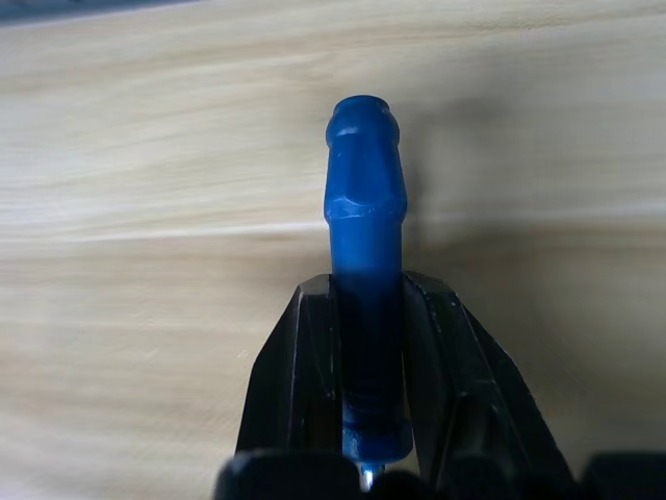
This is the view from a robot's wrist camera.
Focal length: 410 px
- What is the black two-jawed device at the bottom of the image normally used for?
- Grasping and holding objects
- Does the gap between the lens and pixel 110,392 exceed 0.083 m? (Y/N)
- Y.
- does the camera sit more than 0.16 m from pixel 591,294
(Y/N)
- N.
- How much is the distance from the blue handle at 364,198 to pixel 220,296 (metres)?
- 0.063 m.
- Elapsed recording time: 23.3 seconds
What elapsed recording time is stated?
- 23.3 seconds
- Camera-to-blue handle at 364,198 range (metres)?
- 0.089 m.
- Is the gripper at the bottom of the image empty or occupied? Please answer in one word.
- Occupied
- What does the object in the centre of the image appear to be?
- A blue tool handle, likely a screwdriver's
